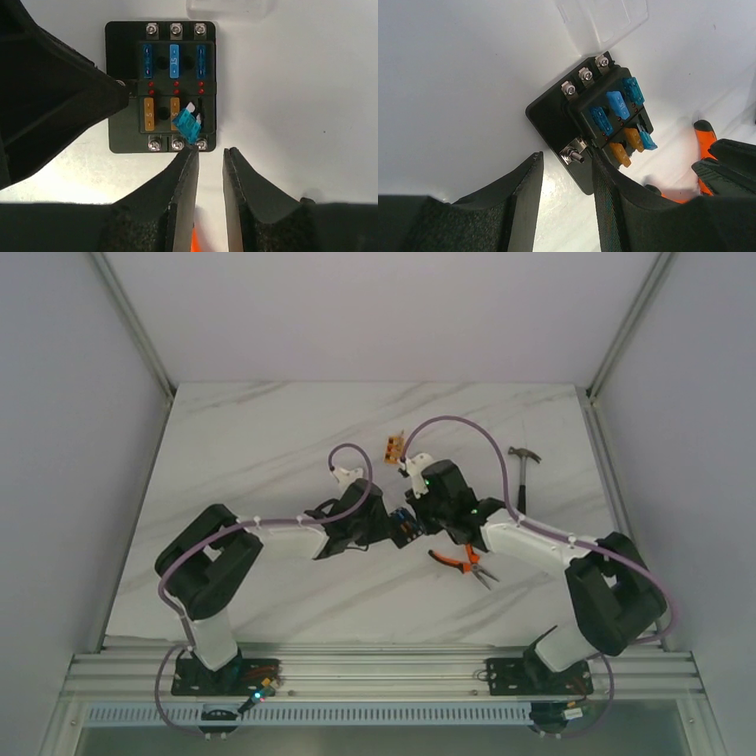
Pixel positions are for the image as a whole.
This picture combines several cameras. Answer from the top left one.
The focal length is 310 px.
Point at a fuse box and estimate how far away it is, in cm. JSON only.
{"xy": [163, 86], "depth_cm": 18.7}
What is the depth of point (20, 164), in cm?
13.1
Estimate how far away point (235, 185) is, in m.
0.093
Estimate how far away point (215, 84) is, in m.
0.191
